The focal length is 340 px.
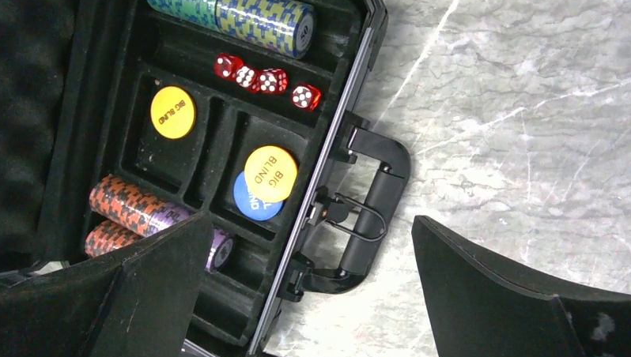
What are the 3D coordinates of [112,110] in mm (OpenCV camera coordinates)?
(-182, -61, 310)

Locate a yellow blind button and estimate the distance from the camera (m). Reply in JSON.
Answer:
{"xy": [173, 112], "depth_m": 0.319}

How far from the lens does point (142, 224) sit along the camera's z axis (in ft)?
1.009

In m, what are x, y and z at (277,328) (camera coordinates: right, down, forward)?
(-0.037, 0.145, 0.332)

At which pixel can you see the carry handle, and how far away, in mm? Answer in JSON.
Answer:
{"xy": [374, 219], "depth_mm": 269}

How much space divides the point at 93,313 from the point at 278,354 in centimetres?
29.8

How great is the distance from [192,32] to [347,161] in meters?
0.186

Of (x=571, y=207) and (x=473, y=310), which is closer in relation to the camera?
(x=473, y=310)

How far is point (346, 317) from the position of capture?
31.0cm

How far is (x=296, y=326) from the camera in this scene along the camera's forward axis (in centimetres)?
32.6

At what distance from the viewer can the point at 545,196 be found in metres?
0.251

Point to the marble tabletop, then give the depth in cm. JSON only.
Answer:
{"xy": [536, 108], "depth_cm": 24.5}

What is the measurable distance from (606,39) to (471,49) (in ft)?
0.282

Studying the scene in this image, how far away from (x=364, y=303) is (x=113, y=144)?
27.2cm

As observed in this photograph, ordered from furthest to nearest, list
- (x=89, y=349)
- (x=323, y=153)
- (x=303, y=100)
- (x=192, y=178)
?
(x=192, y=178) > (x=303, y=100) > (x=323, y=153) > (x=89, y=349)

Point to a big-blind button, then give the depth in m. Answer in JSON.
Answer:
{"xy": [270, 174], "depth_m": 0.295}

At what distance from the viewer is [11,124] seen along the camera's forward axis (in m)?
0.271

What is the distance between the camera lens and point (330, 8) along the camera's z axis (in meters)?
0.242

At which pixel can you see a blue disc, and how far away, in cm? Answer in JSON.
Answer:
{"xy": [248, 200], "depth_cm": 30.8}

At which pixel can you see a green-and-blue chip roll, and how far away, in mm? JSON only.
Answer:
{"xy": [235, 9], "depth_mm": 254}

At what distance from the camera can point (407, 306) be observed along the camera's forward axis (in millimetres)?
293

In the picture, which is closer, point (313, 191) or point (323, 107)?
point (313, 191)

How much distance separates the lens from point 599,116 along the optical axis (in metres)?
0.235
